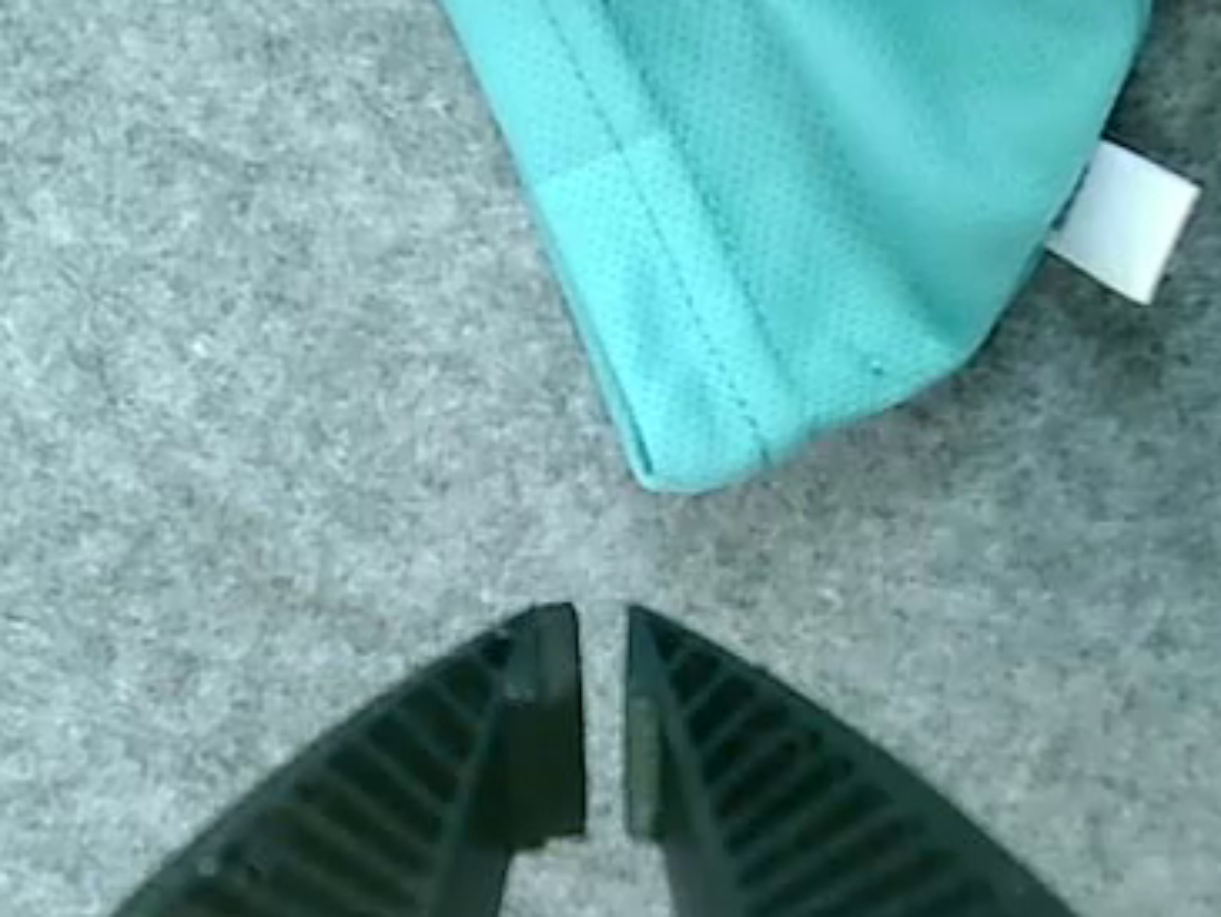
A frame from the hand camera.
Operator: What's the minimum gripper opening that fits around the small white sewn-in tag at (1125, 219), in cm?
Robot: 1.1 centimeters
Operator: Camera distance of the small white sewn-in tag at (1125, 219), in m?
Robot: 0.160 meters
